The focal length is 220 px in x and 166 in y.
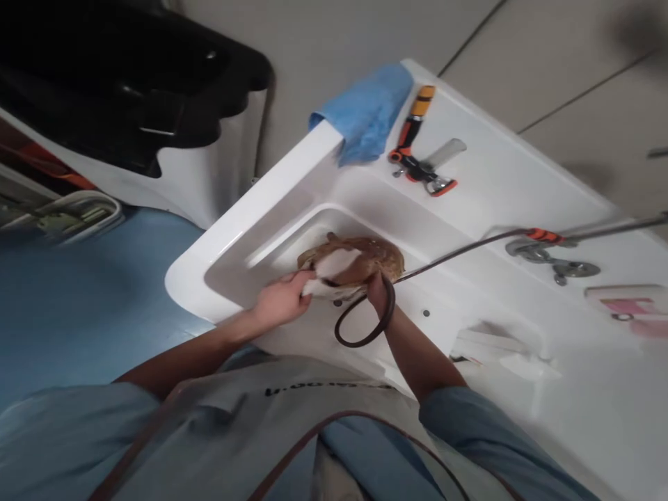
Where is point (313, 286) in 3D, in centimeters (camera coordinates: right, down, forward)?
(-3.8, 8.8, 39.0)

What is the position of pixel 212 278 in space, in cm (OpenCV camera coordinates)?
(-33.8, 10.4, 57.8)

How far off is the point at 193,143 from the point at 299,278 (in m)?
0.597

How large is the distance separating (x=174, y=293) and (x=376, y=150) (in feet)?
1.762

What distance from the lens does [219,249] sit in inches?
14.71

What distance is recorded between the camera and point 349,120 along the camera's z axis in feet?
1.250

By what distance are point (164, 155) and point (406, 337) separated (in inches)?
34.27

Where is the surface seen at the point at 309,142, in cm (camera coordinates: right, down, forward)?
(-4.4, -24.8, 38.1)

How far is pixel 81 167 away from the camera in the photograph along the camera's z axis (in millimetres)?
834

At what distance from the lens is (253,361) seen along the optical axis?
311mm

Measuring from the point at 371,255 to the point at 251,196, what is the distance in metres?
0.280

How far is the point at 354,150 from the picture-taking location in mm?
448

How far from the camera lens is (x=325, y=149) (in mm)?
383

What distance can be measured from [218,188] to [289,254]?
537mm

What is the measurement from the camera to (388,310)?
1.439 feet

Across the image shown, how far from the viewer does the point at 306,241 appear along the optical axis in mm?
800

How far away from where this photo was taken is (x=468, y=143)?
0.503 meters

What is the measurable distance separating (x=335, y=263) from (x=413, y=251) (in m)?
0.499
